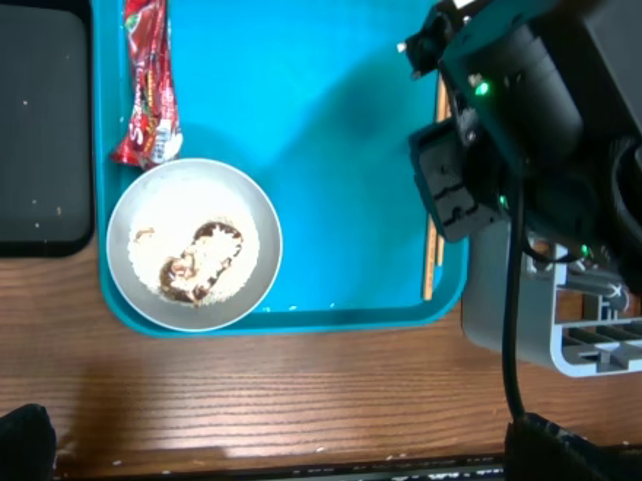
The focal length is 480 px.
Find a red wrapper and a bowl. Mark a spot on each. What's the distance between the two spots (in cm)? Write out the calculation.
Red wrapper: at (152, 143), depth: about 31.9 cm
Bowl: at (194, 174), depth: about 33.9 cm
Offset in the image plane: about 3.0 cm
Depth offset = 33.9 - 31.9 = 2.0 cm
Total distance = sqrt(offset in the image plane^2 + depth offset^2) = sqrt(3.0^2 + 2.0^2) = 3.6 cm
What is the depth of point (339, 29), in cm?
38.0
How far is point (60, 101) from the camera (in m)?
0.340
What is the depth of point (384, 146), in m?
0.398
